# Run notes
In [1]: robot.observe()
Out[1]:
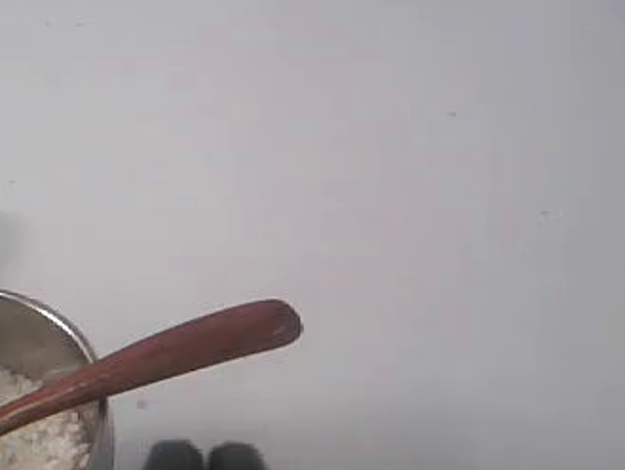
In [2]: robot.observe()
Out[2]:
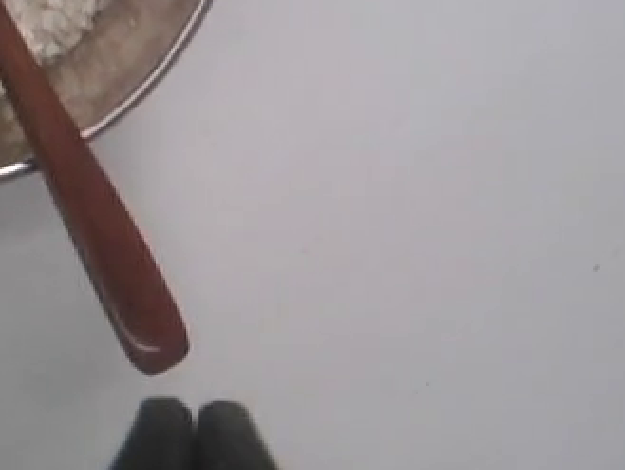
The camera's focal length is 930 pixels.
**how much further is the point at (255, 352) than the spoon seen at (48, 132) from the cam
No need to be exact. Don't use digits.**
one hundred sixty-one millimetres

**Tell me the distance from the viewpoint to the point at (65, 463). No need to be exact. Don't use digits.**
three hundred fourteen millimetres

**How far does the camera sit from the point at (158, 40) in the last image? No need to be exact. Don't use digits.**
two hundred eleven millimetres

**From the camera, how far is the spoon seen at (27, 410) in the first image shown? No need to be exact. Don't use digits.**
two hundred fifty-two millimetres

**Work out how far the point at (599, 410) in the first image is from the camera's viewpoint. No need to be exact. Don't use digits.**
three hundred fifty-nine millimetres

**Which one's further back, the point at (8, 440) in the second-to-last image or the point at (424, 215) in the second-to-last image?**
the point at (424, 215) in the second-to-last image

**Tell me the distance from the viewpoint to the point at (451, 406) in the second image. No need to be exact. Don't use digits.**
four hundred twenty-six millimetres

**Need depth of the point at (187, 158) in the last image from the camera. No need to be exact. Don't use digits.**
three hundred five millimetres

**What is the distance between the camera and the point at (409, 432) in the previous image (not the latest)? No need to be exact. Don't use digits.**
three hundred fifty millimetres

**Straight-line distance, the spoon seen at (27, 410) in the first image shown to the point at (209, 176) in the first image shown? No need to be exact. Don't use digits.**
two hundred sixty-four millimetres

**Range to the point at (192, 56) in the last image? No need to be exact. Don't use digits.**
two hundred ninety-five millimetres

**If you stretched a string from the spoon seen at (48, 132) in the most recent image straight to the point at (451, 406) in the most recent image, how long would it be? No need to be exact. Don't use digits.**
two hundred eighty-two millimetres

